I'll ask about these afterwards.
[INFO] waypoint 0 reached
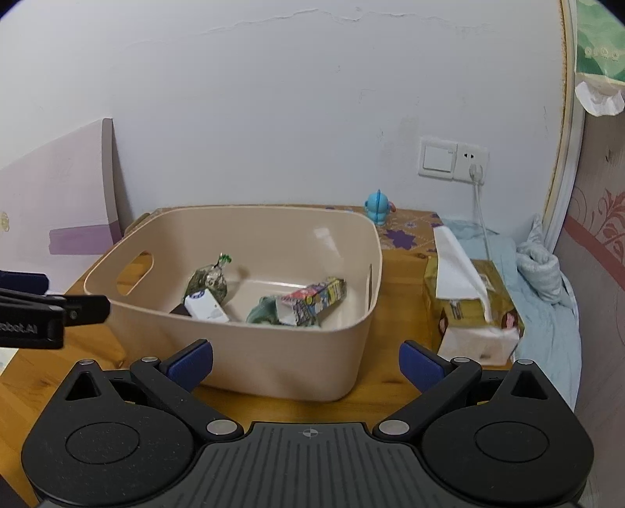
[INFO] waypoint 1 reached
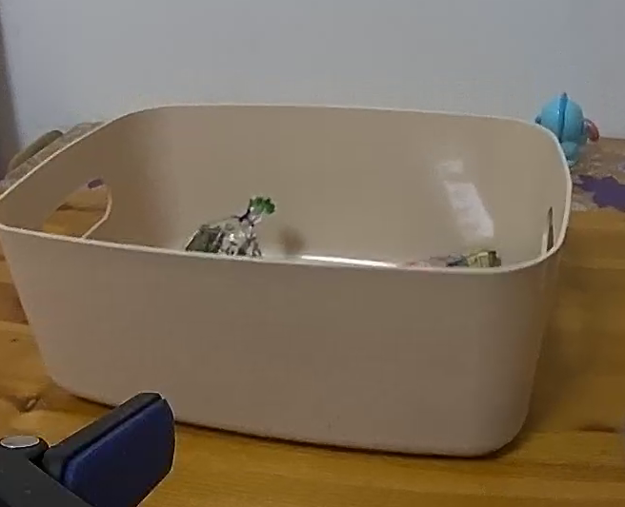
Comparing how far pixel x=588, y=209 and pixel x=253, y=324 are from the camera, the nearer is pixel x=253, y=324.
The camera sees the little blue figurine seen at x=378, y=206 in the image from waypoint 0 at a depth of 55.6 centimeters.
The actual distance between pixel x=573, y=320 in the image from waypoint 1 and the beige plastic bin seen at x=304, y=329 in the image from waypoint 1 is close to 21.8 centimeters.
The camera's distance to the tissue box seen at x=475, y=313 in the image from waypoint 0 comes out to 27.0 centimeters.
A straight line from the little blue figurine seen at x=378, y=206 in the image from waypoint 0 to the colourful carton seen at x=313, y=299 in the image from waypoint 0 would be 31.0 centimeters long.
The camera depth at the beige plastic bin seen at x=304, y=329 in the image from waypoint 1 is 30.5 centimeters.
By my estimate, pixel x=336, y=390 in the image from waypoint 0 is 24.8 centimeters from the camera.
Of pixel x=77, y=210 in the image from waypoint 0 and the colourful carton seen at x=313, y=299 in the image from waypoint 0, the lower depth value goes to the colourful carton seen at x=313, y=299 in the image from waypoint 0.
